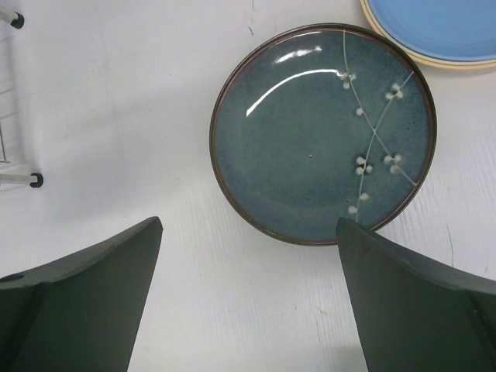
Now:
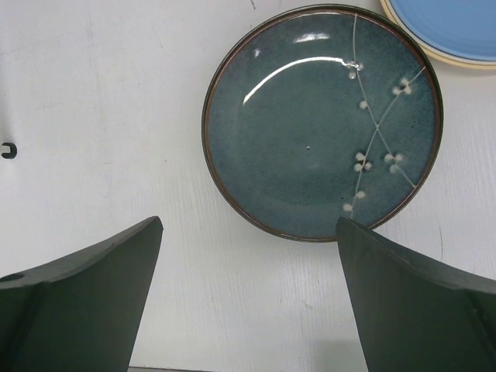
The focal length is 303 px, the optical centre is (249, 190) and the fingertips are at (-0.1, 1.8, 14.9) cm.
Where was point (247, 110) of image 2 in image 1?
[251, 125]
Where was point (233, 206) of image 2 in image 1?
[243, 216]
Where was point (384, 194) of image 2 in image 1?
[386, 194]
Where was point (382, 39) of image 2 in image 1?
[371, 50]
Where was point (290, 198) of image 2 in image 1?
[296, 205]
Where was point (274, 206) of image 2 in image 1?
[282, 213]
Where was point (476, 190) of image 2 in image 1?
[479, 185]
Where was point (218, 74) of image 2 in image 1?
[222, 94]
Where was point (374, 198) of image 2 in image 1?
[377, 198]
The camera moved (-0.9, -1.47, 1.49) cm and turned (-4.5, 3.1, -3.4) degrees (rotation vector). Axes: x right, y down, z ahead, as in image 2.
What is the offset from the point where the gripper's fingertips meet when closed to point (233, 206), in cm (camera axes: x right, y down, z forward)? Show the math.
Match in image 1: (243, 216)
Lens distortion: small
Without the rotation = (243, 216) rotated by (4.5, -3.1, 3.4) degrees = (226, 191)
Parallax in y = 191 - 206 = -15 px
Pixels from centre = 191 - 190 = 1 px
Depth = (focal length · move down - pixels from centre · move ahead) / parallax = (303 · (-1.47) - 1 · 1.49) / (-15) = (-445.41 - 1.49) / (-15) = -446.9 / (-15) = 29.8 cm
Right of the camera = (x - centre x) · depth / focal length = (233 - 249) · 29.8 / 303 = -1.6 cm
Down from the camera = (y - centre y) · depth / focal length = (206 - 190) · 29.8 / 303 = 1.6 cm
Offset = (right, down, depth) - fingertips = (-1.6, 1.6, 29.8) - (-0.1, 1.8, 14.9) = (-1.5, -0.2, 14.9) cm
Is that point where the fingertips would close? no
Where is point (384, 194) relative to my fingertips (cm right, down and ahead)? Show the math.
Match in image 1: (386, 194)
Lens distortion: small
Without the rotation = (386, 194) rotated by (4.5, -3.1, 3.4) degrees = (367, 178)
Parallax in x = 367 - 384 = -17 px
Pixels from centre = 367 - 249 = 118 px
Depth = (focal length · move right - pixels from centre · move ahead) / parallax = (303 · (-0.9) - 118 · 1.49) / (-17) = (-272.7 - 175.82) / (-17) = -448.52 / (-17) = 26.4 cm
Right of the camera = (x - centre x) · depth / focal length = (384 - 249) · 26.4 / 303 = 11.8 cm
Down from the camera = (y - centre y) · depth / focal length = (194 - 190) · 26.4 / 303 = 0.3 cm
Offset = (right, down, depth) - fingertips = (11.8, 0.3, 26.4) - (-0.1, 1.8, 14.9) = (11.9, -1.5, 11.5) cm
Is that point where the fingertips would close? no
